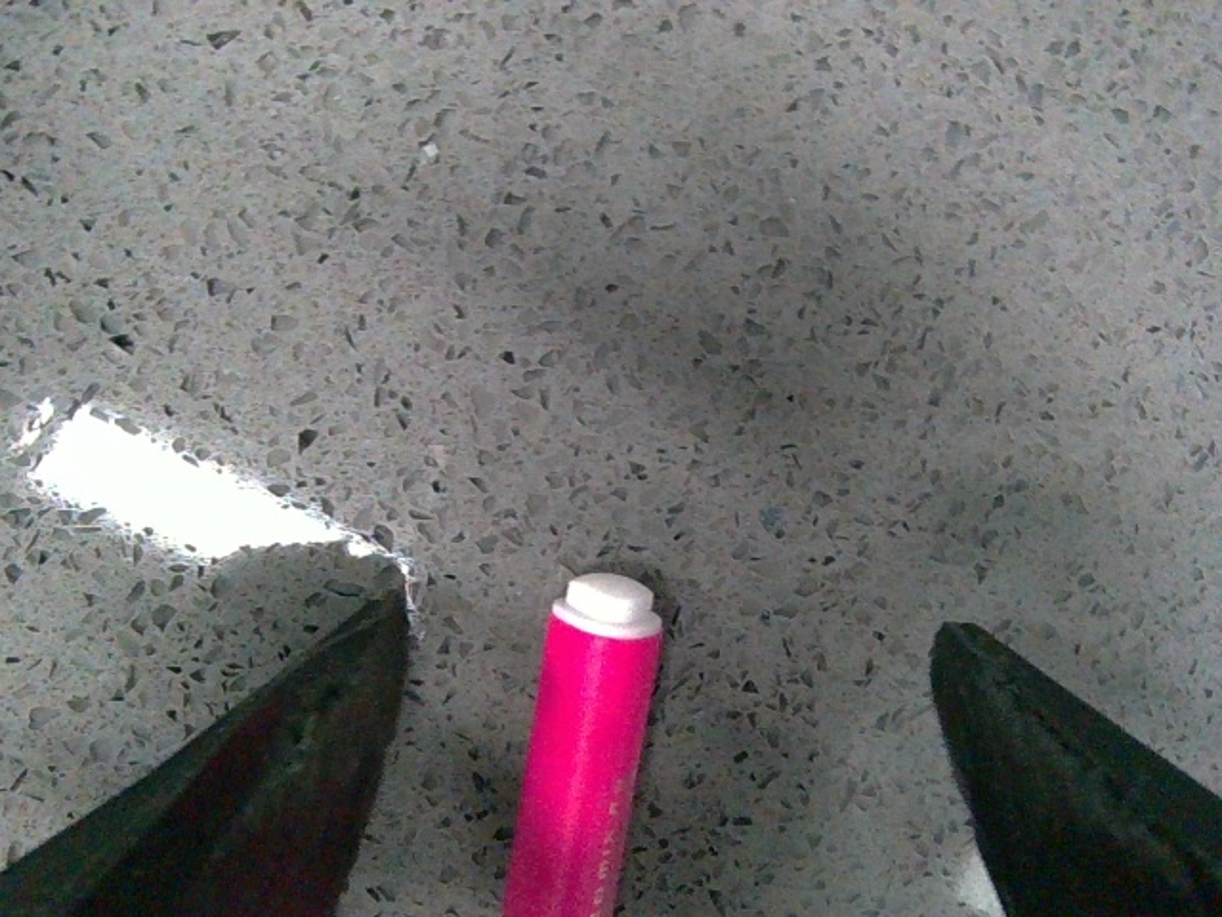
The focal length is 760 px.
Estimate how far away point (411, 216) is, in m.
0.10
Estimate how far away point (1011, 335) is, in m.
0.12
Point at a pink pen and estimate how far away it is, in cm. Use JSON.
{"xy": [587, 755], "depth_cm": 9.5}
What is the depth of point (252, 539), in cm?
9.6
